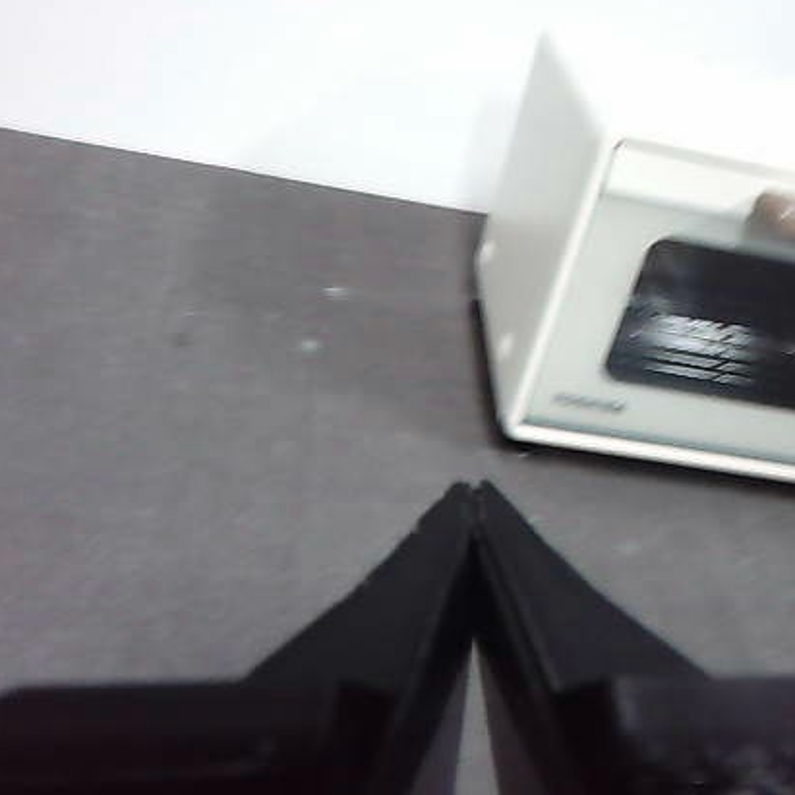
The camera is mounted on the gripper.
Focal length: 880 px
Measured left/right from the fingertips, the beige bar handle located at (794, 217) sits 14 centimeters right.
The axial distance from the jaws to the beige bar handle located at (794, 217) is 28 centimeters.
